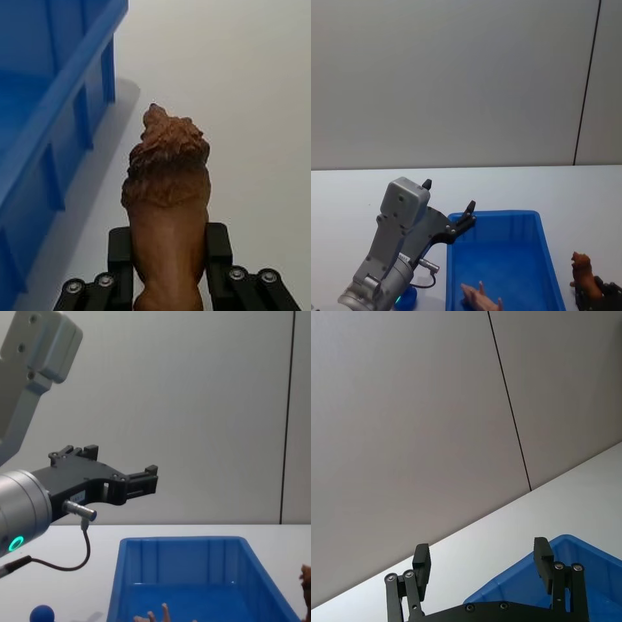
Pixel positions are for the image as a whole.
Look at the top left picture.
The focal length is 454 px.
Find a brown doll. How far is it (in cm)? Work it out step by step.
Location: (168, 182)
Opposite edges: (129, 218), (207, 222)
Size in pixels = √((207 − 129)² + (222 − 218)²) = 78 px
True size ≈ 2.9 cm
Depth = focal length × true size ÷ size in pixels = 454 × 2.9 ÷ 78 = 16.9 cm
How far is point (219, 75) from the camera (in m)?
0.333
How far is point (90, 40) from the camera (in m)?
0.230
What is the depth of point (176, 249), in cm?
15.8
